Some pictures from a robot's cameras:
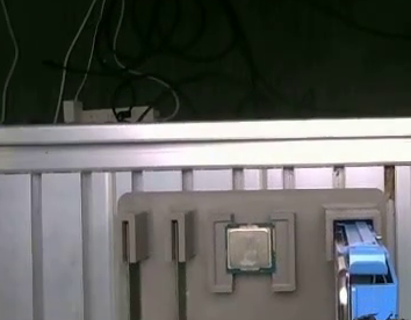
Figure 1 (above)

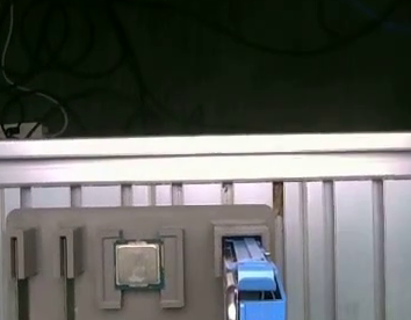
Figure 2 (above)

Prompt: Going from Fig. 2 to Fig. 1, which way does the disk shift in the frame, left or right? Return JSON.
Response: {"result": "right"}

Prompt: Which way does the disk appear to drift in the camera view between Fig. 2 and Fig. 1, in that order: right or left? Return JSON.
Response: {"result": "right"}

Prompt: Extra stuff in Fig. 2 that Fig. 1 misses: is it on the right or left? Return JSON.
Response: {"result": "right"}

